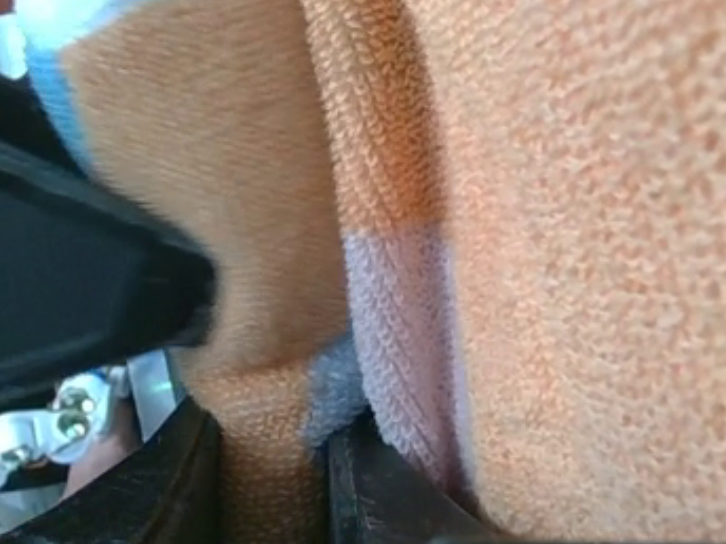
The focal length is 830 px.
the depth at point x=72, y=205 (millimeters)? Answer in a sentence.
Relative to the camera, point x=72, y=205 sits at a depth of 105 mm.
Camera distance of point x=298, y=15 (millimeters)? Answer in a sentence.
The camera depth at point x=298, y=15 is 105 mm.
I need to know: is point x=338, y=317 over 200 mm from the camera? Write 1 for yes and 0 for no.
0
What distance is point x=96, y=232 from the camera at (millimeters)? Answer in a sentence.
Looking through the camera, point x=96, y=232 is about 105 mm away.
How much distance separates the camera from point x=328, y=317 (millimeters)? Answer in a sentence.
Point x=328, y=317 appears at a camera distance of 119 mm.
Is point x=454, y=420 nearer than 50 mm to the camera or not? Write 1 for yes and 0 for no.
0
Find out if point x=372, y=93 is farther than 50 mm from the camera
Write 1 for yes and 0 for no.
1
